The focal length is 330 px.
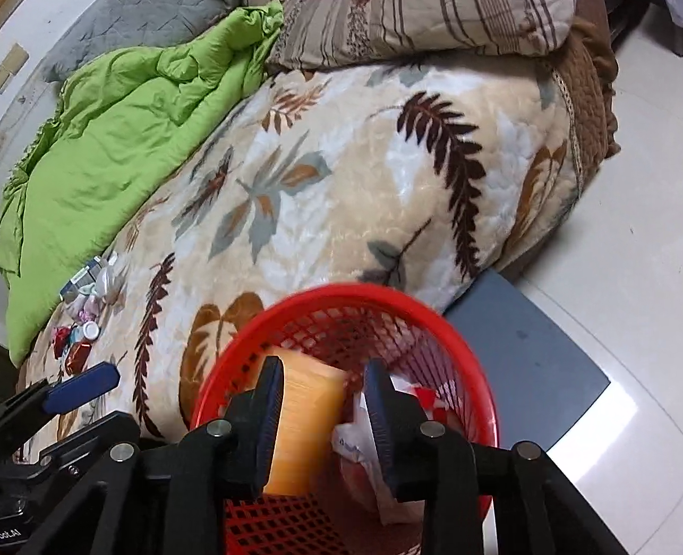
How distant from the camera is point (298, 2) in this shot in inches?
20.26

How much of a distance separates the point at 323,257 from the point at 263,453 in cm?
19.3

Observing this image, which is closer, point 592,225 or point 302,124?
point 302,124

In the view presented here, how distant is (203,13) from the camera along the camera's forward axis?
65.9cm

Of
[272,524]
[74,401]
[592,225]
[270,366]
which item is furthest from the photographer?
[592,225]

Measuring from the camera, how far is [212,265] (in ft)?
1.017

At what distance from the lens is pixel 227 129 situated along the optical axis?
0.553 meters

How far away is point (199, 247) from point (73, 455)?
0.945ft

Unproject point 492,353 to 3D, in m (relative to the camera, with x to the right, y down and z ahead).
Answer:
(0.157, 0.078, 0.307)

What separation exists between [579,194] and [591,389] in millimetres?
262

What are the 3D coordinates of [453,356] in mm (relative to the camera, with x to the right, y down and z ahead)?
(57, 39, 154)

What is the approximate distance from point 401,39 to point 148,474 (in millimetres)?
424

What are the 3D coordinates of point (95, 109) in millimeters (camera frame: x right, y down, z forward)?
(-670, -473, 621)

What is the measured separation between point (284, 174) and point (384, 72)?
0.186 metres

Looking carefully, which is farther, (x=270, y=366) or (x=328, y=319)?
(x=328, y=319)

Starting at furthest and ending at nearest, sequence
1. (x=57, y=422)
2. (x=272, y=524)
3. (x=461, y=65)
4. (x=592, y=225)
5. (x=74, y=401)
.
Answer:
1. (x=592, y=225)
2. (x=57, y=422)
3. (x=461, y=65)
4. (x=272, y=524)
5. (x=74, y=401)

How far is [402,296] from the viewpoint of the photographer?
7.22 inches

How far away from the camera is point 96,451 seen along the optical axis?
9.4 cm

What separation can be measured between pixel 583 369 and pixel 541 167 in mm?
209

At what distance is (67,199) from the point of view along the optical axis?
0.619 meters

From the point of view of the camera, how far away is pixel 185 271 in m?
0.337

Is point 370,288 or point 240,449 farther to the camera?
point 370,288

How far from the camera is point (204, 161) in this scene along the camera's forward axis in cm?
53.5
